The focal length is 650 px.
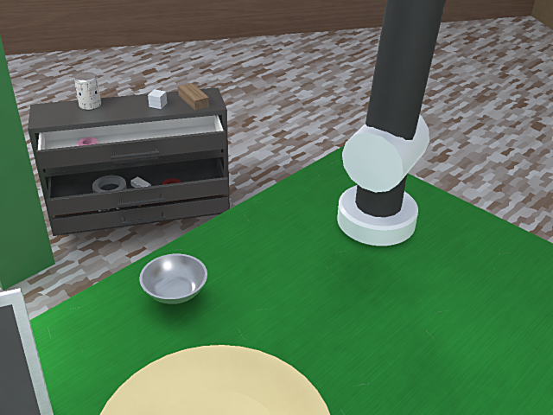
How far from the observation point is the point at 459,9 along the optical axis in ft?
13.646

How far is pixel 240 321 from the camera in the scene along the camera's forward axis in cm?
78.2

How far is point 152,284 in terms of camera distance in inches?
32.15

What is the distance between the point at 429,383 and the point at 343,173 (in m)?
0.420

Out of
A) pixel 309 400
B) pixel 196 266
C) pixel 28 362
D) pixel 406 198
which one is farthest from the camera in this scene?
pixel 406 198

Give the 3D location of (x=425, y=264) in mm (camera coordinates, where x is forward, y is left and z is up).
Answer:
(871, -200, -77)

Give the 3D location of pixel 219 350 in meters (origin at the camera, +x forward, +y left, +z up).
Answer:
(0.723, 0.063, -0.159)

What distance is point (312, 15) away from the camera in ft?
12.931

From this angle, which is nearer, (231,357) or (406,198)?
(231,357)

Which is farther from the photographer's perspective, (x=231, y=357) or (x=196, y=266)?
(x=196, y=266)

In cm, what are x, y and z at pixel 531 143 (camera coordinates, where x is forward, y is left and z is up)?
(297.1, -116.5, 29.0)

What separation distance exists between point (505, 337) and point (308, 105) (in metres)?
2.545

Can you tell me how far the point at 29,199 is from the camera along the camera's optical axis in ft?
6.734

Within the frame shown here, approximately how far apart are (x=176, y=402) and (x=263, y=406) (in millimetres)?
92

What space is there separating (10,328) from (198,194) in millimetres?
1728

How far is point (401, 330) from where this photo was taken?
2.543ft

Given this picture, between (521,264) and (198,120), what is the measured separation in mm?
1597

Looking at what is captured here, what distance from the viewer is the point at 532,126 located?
3.102m

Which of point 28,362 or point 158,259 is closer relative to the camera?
point 28,362

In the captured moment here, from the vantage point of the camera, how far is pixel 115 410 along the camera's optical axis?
0.659 metres

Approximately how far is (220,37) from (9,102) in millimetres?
2189

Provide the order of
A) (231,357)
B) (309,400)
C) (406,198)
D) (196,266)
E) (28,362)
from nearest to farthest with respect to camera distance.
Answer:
(28,362) → (309,400) → (231,357) → (196,266) → (406,198)

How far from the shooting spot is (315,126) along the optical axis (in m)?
3.059
